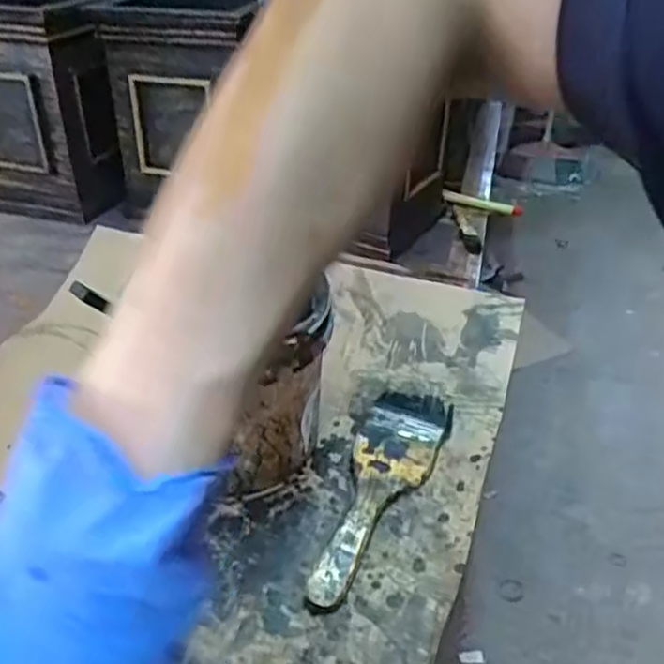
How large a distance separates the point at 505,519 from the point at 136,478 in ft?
4.849

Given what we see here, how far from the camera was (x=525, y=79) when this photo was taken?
0.199 metres

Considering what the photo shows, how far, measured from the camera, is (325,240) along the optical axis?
0.612 feet

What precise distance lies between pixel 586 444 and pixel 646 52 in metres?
1.592

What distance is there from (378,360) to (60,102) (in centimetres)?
57.8

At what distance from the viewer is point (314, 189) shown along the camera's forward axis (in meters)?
0.188

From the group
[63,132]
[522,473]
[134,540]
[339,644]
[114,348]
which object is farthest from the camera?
[522,473]

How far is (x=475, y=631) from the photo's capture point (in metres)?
1.318

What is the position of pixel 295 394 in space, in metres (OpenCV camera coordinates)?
(-0.030, 0.052, 0.585)

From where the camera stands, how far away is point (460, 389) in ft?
2.383

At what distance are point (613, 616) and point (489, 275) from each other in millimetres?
1186

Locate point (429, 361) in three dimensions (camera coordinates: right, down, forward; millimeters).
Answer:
(103, 31, 750)

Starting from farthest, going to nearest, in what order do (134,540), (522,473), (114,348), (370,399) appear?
1. (522,473)
2. (370,399)
3. (114,348)
4. (134,540)

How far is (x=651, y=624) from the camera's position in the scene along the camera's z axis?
51.89 inches

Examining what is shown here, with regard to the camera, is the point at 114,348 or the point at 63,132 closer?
the point at 114,348

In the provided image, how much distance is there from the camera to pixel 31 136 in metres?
1.005

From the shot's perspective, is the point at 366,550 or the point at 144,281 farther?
the point at 366,550

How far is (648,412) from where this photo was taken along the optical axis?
64.40 inches

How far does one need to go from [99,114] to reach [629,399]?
1.314 meters

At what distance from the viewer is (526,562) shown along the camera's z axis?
144.6 cm

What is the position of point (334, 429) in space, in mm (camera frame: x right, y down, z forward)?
(2, 94, 688)

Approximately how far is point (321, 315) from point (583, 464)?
1227 mm
